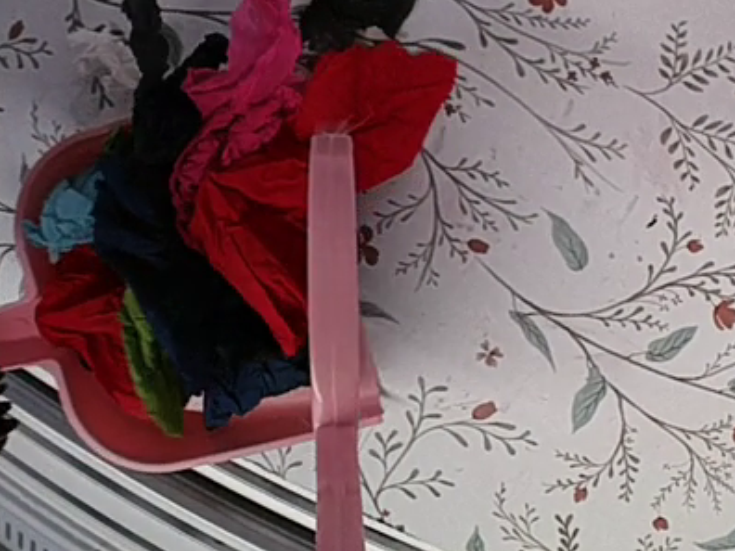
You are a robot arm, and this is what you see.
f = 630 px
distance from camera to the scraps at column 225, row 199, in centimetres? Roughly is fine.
19
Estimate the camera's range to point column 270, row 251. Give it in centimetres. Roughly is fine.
20
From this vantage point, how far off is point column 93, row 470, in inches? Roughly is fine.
13
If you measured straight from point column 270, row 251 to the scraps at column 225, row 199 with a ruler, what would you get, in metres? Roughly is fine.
0.02
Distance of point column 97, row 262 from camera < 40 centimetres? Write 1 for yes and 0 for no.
1
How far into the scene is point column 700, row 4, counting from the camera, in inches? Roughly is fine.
8
